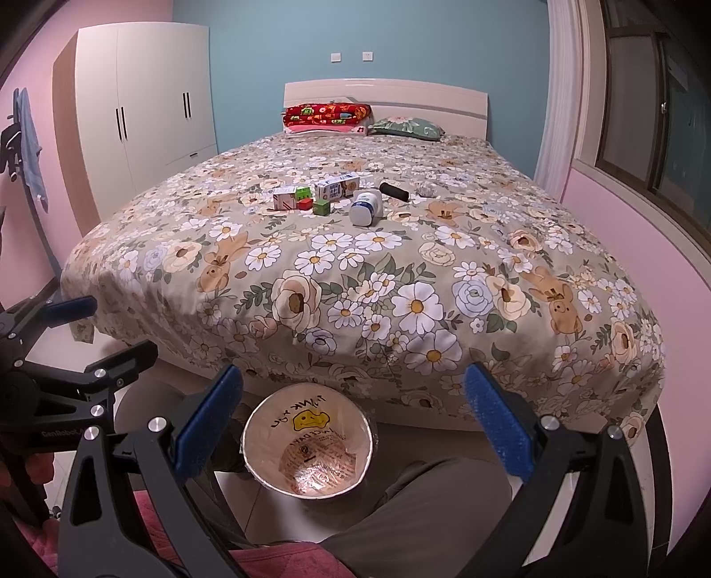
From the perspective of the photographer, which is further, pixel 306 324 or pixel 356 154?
pixel 356 154

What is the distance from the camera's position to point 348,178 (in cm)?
66.4

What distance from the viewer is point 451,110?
5.808 feet

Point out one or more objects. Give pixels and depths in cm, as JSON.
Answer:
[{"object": "bag-lined bin", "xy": [308, 447], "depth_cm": 65.9}]

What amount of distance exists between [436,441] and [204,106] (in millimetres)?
3190

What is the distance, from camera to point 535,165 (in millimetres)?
1840

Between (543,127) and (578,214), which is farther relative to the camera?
(543,127)

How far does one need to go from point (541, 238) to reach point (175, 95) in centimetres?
282.6

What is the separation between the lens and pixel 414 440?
693 mm

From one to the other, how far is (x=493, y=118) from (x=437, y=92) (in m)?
0.525

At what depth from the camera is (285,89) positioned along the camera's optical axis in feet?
6.305

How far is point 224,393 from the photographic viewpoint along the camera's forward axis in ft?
0.309

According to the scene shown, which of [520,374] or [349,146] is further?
[349,146]

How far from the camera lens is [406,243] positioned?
1.508 ft

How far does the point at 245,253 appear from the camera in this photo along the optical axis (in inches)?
18.00

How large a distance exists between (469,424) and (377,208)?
0.502m

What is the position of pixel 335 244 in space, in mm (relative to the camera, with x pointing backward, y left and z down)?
(-466, 29, -80)

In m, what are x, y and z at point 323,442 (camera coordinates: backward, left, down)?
(-0.664, 0.078, 0.412)
